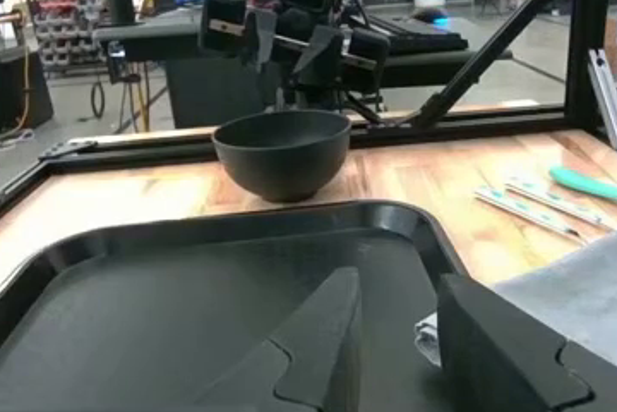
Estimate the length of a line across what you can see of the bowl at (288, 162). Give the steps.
True span ≈ 13.1 cm
Edge pixels: (218, 156), (345, 156)
Apparent span = 345 - 218 = 127 px
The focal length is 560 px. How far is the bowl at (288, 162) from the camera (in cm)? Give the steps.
Distance from the camera = focal length * true span / apparent span = 560 * 13.1 / 127 = 57.8 cm
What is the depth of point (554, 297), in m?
0.358
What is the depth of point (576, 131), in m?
0.751
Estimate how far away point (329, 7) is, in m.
0.569
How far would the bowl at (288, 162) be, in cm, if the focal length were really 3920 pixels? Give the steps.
Distance from the camera = focal length * true span / apparent span = 3920 * 13.1 / 127 = 404.3 cm
